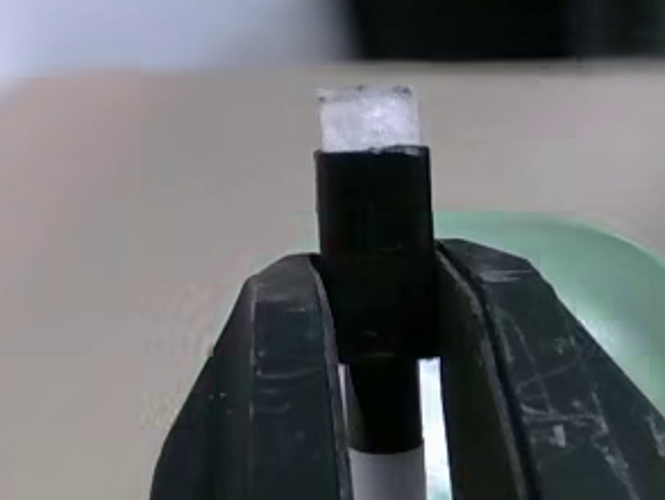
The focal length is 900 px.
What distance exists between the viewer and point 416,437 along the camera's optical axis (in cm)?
10.9

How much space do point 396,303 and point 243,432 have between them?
1.42 inches

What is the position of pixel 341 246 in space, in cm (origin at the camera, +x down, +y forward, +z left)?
(0.0, 10.1, -0.1)

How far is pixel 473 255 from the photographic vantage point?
9.7 centimetres

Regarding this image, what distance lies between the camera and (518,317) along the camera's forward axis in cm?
8.0

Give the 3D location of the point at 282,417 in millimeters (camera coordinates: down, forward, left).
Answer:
(13, 69, 4)

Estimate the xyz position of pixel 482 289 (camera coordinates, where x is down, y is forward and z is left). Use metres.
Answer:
(0.004, 0.086, -0.014)

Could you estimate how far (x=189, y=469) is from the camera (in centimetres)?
6.8

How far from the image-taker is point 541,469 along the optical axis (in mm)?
65

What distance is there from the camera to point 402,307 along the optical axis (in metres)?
0.100

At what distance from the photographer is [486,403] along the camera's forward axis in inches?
2.88

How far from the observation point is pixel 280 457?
0.066m

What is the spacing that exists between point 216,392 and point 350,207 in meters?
0.033

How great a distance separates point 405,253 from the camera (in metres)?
0.100
